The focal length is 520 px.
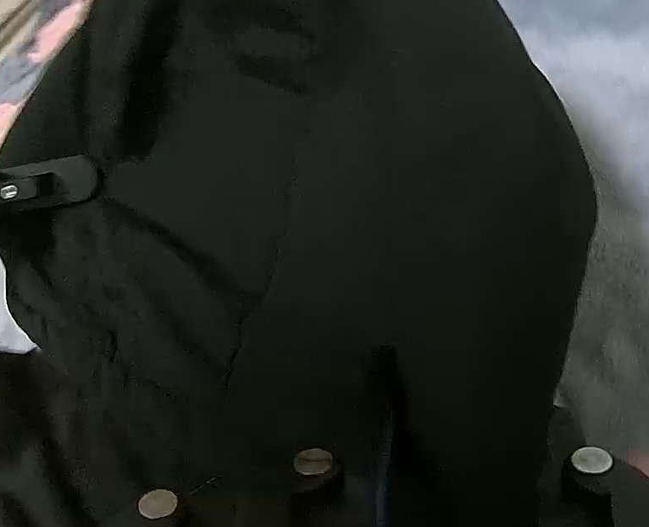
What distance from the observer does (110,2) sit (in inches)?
7.95

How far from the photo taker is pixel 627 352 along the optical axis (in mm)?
171

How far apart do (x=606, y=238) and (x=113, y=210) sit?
221mm

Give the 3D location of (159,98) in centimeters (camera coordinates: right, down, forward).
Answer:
(-7.6, -7.0, 21.3)

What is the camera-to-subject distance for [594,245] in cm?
19.7

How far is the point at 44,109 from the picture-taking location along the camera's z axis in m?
0.21

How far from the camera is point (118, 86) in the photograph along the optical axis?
207mm

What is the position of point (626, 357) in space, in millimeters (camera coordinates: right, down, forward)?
(113, 38, 170)

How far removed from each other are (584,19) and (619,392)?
0.22 meters

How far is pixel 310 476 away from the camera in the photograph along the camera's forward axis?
3.11 inches

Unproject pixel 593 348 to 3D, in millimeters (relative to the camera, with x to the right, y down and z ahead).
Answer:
(102, 35, 178)

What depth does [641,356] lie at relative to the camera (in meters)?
0.17

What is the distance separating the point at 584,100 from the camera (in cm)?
23.2

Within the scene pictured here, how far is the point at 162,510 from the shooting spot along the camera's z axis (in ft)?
0.25
